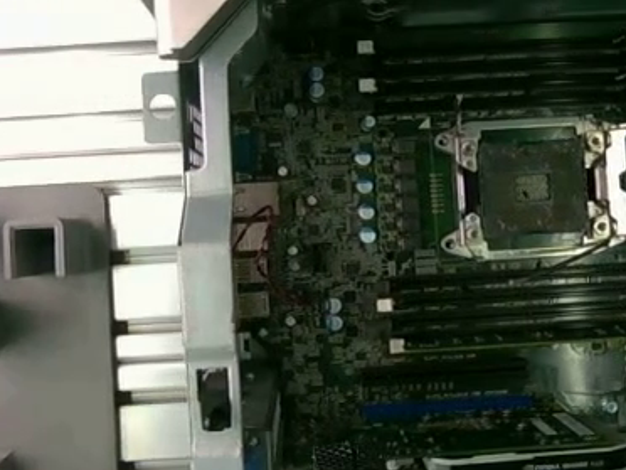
| lens-to-pixel [37, 103] distance | 378 mm |
| the socket near [520, 189] distance from pixel [128, 464] | 267 mm |
| pixel [599, 106] / pixel [503, 371] distance | 153 mm |
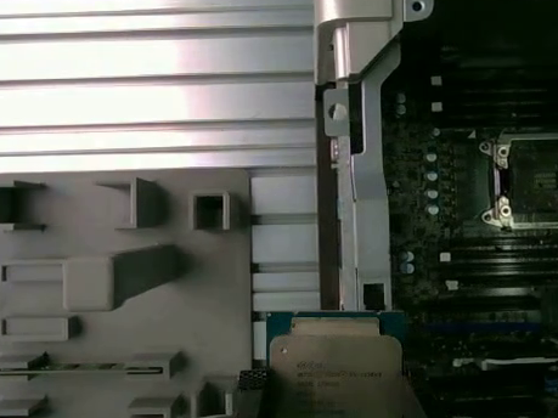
| lens-to-tabletop near [128, 63] distance | 414 mm |
| the tabletop near [128, 63] distance from the motherboard near [426, 220] | 280 mm |
| the tray near [207, 317] / the cpu near [331, 396] distance | 259 mm |
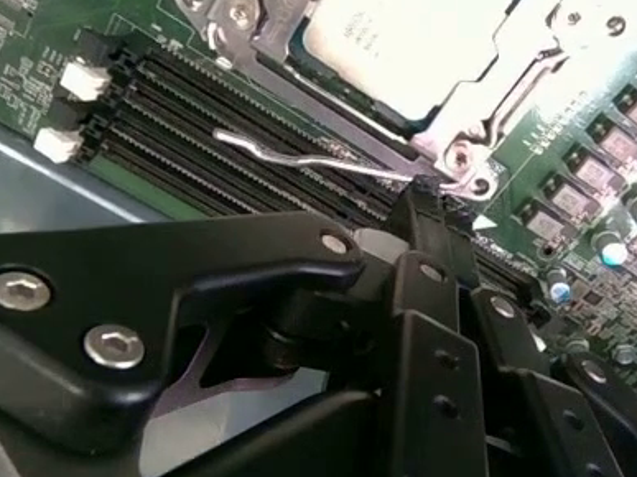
| lens-to-pixel [501, 99] distance | 173 mm |
| pixel [183, 341] distance from pixel [614, 106] | 138 mm |
| pixel [585, 267] / pixel [13, 456] distance | 177 mm |
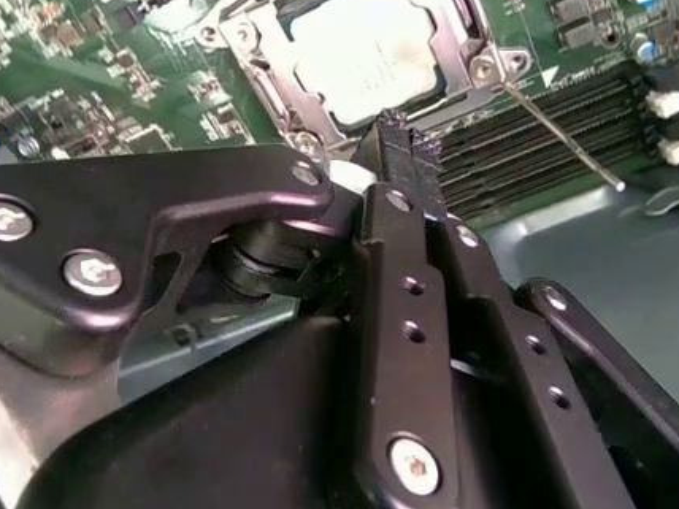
| lens-to-thin socket lever near [563, 133] distance | 232 mm |
| the cpu near [364, 45] distance from the thin socket lever near [563, 133] | 84 mm |
| pixel [535, 303] / pixel [583, 10] distance | 131 mm |
